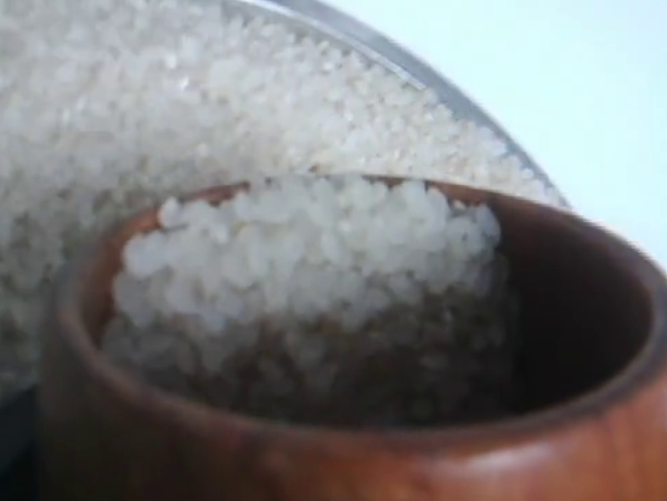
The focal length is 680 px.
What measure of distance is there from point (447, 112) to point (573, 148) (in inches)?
2.60

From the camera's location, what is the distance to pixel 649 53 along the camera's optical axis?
0.851 ft

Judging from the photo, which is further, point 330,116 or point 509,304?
point 330,116

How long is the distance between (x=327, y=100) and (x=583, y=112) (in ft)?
0.37

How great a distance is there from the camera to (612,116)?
0.787ft

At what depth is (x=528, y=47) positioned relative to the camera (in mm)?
234

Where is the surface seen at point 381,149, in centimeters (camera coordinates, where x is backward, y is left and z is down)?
(-16.8, -1.2, -2.5)

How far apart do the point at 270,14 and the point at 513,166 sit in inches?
2.99

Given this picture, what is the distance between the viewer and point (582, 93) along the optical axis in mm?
238

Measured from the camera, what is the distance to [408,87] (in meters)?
0.18

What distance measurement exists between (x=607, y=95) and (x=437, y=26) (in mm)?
69

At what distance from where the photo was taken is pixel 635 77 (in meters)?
0.25

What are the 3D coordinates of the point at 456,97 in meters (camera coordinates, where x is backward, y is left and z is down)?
(-0.189, -0.034, -0.043)

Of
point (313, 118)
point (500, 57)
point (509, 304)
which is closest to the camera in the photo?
point (509, 304)

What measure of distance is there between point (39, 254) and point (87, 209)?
0.041 feet

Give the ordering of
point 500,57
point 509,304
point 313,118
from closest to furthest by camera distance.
point 509,304, point 313,118, point 500,57

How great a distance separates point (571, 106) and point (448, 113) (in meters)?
0.07

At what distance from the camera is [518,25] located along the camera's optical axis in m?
0.24

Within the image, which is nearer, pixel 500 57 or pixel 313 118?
pixel 313 118

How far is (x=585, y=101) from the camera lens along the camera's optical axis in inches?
9.33

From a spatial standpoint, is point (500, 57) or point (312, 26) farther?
point (500, 57)

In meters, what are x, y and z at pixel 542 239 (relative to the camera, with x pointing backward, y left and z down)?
(-0.107, -0.033, -0.002)

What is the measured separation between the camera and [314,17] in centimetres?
18.3
